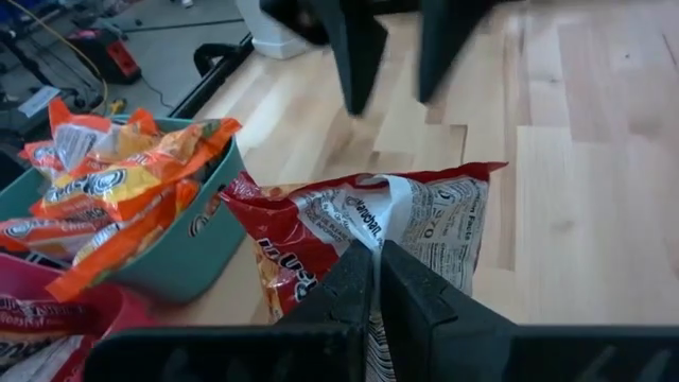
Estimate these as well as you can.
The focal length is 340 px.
Let me know the depth of the point at <445, 117>. (Unit: m)
~0.35 metres
Please report the distance between the lens and the point at <194, 40>. (Unit: m)
~3.07 metres
what is distance of the point at <622, 132> to the camera
(Unit: m)
~0.29 metres
How long would a straight line from the point at <445, 117> to the point at <622, 132> be? (Unit: m)
~0.15 metres
How far off is the point at <320, 270> from the point at <435, 34>? (Unit: m)
~0.11 metres
The point at <625, 117> is how far from the camera? (Unit: m)
~0.30 metres
